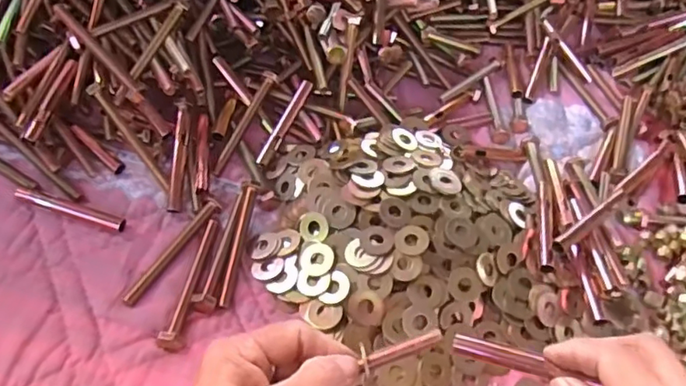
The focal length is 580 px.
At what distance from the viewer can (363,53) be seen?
549mm

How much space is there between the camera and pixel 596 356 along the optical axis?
0.929 ft

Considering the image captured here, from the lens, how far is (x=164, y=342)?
0.377 m

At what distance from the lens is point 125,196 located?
0.458m

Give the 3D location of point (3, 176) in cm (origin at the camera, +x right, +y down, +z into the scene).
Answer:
(-26.7, -1.3, 45.4)

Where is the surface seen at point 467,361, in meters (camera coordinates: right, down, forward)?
(0.087, 0.117, 0.400)

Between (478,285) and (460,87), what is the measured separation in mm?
231

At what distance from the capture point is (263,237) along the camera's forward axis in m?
0.443

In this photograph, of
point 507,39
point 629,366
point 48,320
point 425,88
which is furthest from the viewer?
point 507,39

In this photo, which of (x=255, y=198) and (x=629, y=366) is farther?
(x=255, y=198)

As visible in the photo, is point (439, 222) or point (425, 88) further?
point (425, 88)

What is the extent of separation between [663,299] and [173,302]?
36.2 cm

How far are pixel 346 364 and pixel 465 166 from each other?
0.237 m

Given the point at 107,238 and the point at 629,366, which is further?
the point at 107,238

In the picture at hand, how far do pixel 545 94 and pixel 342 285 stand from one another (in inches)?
12.62

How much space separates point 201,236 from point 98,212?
0.084 meters

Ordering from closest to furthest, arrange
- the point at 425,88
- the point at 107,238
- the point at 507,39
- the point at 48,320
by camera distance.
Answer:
the point at 48,320, the point at 107,238, the point at 425,88, the point at 507,39

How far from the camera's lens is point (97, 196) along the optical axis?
1.501 ft

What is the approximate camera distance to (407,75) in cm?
57.6

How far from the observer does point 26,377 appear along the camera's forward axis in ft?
1.165

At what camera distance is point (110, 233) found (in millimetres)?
435

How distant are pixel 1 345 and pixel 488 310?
327mm

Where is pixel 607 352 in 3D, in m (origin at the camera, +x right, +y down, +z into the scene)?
(0.129, 0.078, 0.281)
